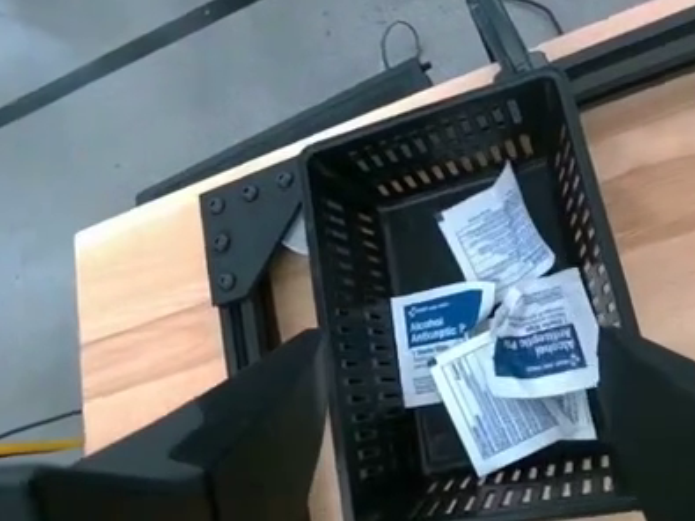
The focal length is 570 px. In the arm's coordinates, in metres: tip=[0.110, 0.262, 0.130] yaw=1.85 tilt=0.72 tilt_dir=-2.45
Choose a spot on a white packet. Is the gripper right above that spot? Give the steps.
White packet: at (504, 254)
Going straight down, the gripper lands at: (545, 396)
Offset right in the image ≈ -0.017 m
Offset up in the image ≈ 0.062 m
Image right, in the arm's axes = (cos(yaw), sin(yaw)) = (cos(1.85), sin(1.85)) = (-0.276, 0.961)
Image up, in the arm's axes = (-sin(yaw), cos(yaw)) = (-0.961, -0.276)
Move = offset right × image right + offset up × image up = -0.017 × (-0.276, 0.961) + 0.062 × (-0.961, -0.276) = (-0.055, -0.033) m
Target = tip + move = (0.110, 0.262) + (-0.055, -0.033) = (0.055, 0.229) m
Length of the move = √((-0.055)² + (-0.033)²) = 0.064 m
Lined up (within 0.02 m)? 0.064 ≥ 0.02, so no
